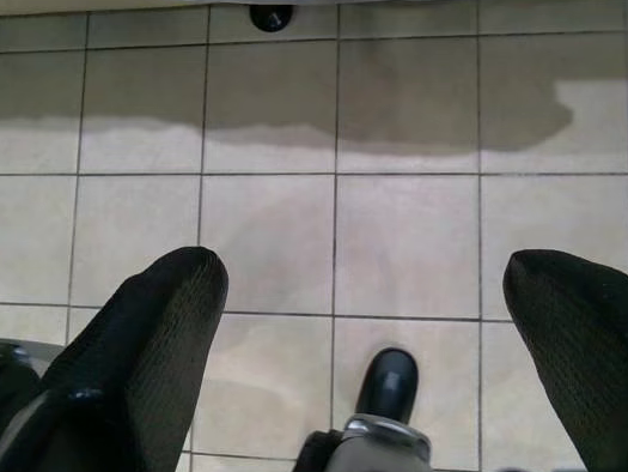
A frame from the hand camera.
The 3D distance between the spot at (410, 55) and the spot at (331, 256) comes to 29.1 centimetres.
By my estimate, the spot at (260, 156) is 67.7 centimetres from the camera.
The distance between the camera and the spot at (449, 289) comes out to 62.3 centimetres.
